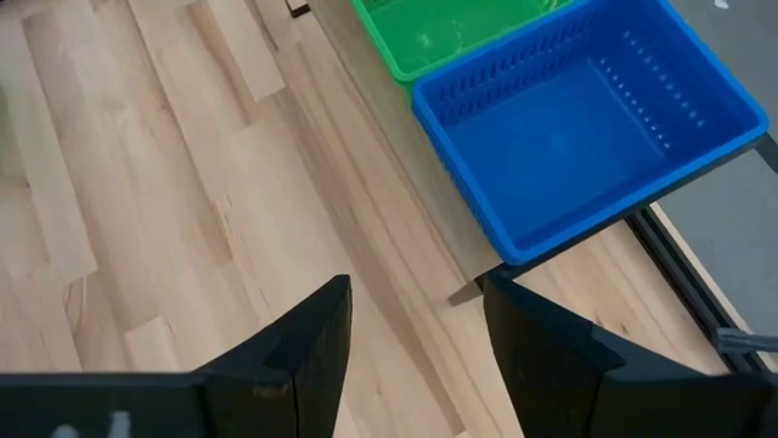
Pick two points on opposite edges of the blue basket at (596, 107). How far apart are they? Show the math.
Actual size ~ 15.6 cm
Edge pixels: (455, 180), (710, 52)
Apparent size = sqrt((710 - 455)**2 + (180 - 52)**2) = 285 px
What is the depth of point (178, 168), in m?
0.455
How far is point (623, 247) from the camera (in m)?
0.409
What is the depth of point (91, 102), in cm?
48.2
